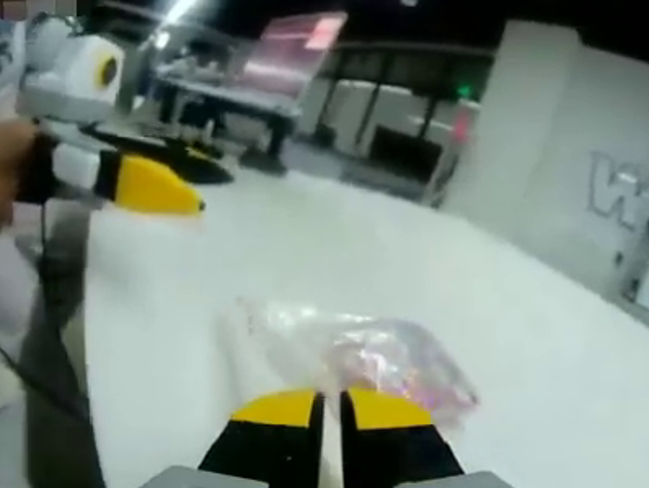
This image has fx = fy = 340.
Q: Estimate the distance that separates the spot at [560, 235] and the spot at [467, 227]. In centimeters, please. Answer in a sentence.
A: The direct distance between the spot at [560, 235] and the spot at [467, 227] works out to 196.3 centimeters.
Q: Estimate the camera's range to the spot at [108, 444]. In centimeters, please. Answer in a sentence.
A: Along the camera's viewing axis, the spot at [108, 444] is 8.6 centimeters out.
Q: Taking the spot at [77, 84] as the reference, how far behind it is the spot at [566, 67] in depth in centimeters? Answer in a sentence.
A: The depth of the spot at [566, 67] exceeds that of the spot at [77, 84] by 196.1 centimeters.
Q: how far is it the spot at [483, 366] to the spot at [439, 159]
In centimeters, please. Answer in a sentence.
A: The estimated distance from the spot at [439, 159] to the spot at [483, 366] is 299.8 centimeters.
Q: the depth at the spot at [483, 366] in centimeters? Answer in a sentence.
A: The camera is separated from the spot at [483, 366] by 23.1 centimeters.
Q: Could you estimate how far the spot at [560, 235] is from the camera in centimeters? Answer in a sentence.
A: Seen from the camera, the spot at [560, 235] lies at a depth of 234.3 centimeters.
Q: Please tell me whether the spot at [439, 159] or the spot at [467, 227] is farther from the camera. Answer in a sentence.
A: Comparing the spot at [467, 227] and the spot at [439, 159], the more distant object is the spot at [439, 159].
